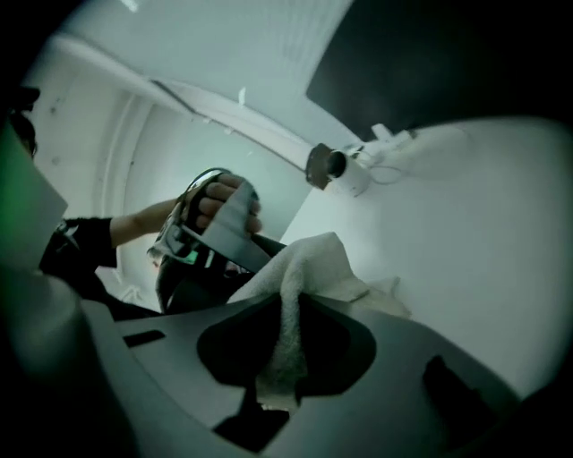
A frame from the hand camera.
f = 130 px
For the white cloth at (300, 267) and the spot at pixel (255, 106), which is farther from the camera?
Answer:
The more distant is the spot at pixel (255, 106).
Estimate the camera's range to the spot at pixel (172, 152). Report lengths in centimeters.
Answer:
Its depth is about 139.4 centimeters.
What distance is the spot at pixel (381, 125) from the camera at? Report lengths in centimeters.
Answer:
Estimated at 23.5 centimeters.
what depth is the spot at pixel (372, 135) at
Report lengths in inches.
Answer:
Maybe 11.5 inches.
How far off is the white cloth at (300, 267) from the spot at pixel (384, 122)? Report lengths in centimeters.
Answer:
It's about 36.5 centimeters.
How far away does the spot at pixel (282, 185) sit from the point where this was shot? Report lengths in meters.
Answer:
Approximately 1.559 meters.
